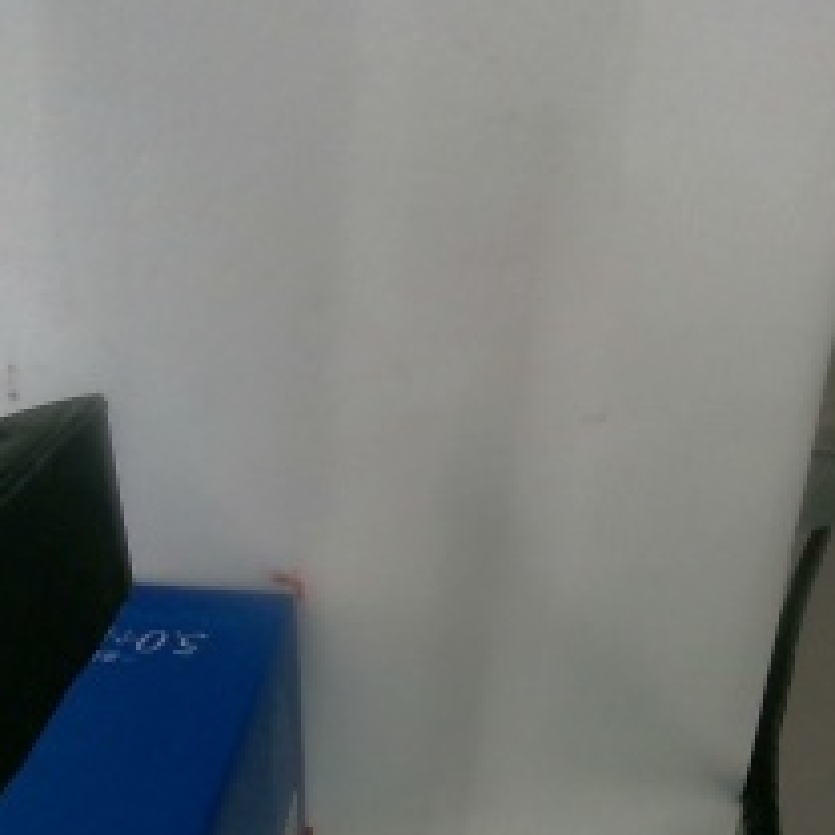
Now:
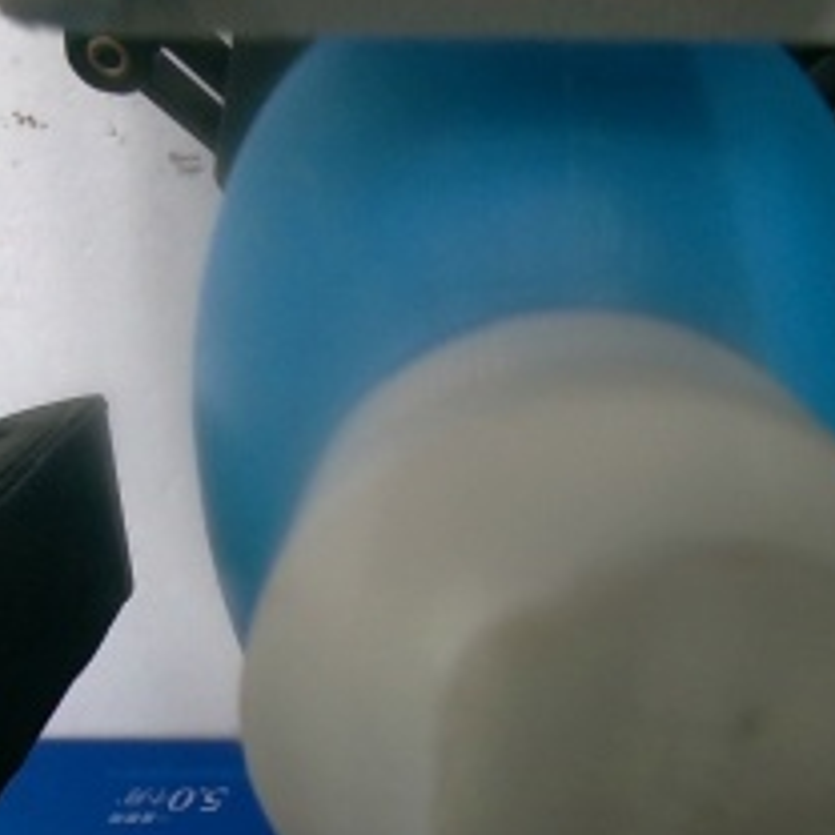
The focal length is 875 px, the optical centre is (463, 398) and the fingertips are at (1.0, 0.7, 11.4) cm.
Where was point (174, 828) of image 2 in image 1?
[141, 671]
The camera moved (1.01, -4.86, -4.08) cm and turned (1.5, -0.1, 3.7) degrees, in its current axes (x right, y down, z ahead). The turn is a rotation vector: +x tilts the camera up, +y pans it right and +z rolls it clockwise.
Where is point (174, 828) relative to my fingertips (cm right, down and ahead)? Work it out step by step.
In image 1: (141, 671)
Lens distortion: small
With the camera's turn undone = (141, 671) rotated by (-1.5, 0.1, -3.7) degrees = (159, 717)
Disparity in y = 717 − 828 = -111 px
Pixels from centre = 717 − 398 = 319 px
Depth = (focal length × move down − pixels from centre × move ahead) / disparity = (875 × (-4.86) − 319 × (-4.08)) / (-111) = (-4252.5 − (-1301.52)) / (-111) = -2950.98 / (-111) = 26.6 cm
Right of the camera ≈ -8.9 cm
Down from the camera ≈ 13.2 cm
From the fingertips = (right, down, depth) − fingertips = (-8.9, 13.2, 26.6) − (1.0, 0.7, 11.4) = (-9.9, 12.5, 15.2) cm
Between the fingers? no
